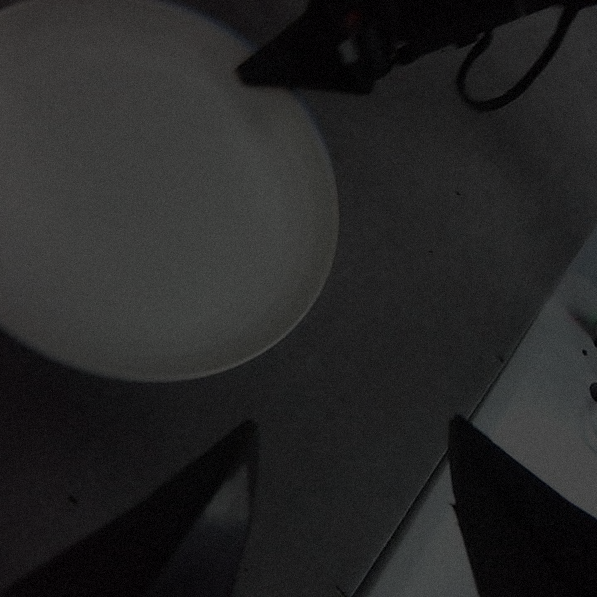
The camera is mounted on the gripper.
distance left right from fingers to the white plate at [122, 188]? Left: 126 mm
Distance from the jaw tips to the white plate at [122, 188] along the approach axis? Approx. 200 mm
